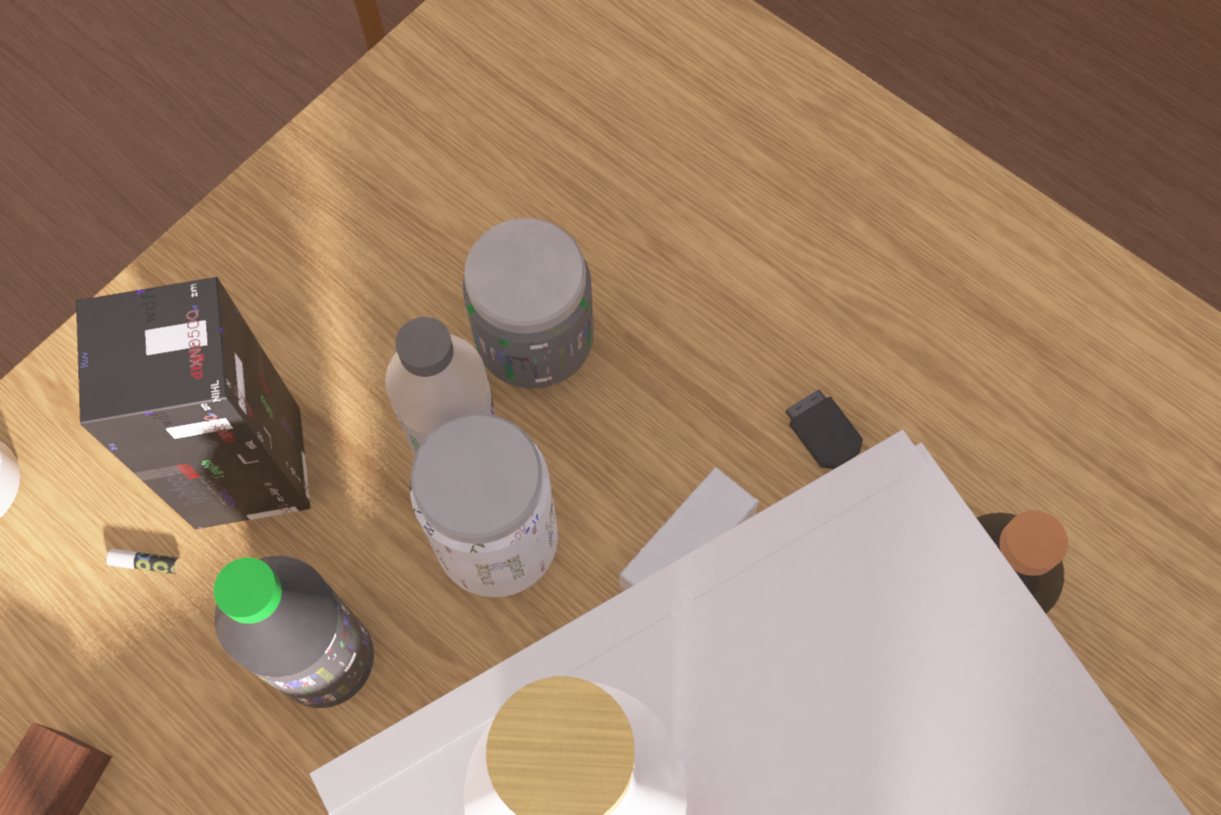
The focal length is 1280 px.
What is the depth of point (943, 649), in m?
0.494
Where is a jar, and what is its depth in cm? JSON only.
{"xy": [529, 303], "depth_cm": 77.0}
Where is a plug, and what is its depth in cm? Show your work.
Location: (824, 430)
Edge pixels: (804, 444), (844, 415)
Apparent span = √((844 - 804)² + (444 - 415)²) = 49 px
Real span ≈ 3.3 cm
Depth = focal length · real span / apparent span = 1280 · 3.3 / 49 = 86.2 cm
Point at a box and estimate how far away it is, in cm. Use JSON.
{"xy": [191, 403], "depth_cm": 64.8}
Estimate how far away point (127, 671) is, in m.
0.787
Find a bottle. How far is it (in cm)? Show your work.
Location: (434, 379)
Edge pixels: (389, 398), (480, 358)
Apparent span = √((480 - 389)² + (398 - 358)²) = 99 px
Real span ≈ 5.6 cm
Depth = focal length · real span / apparent span = 1280 · 5.6 / 99 = 72.4 cm
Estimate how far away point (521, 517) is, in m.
0.688
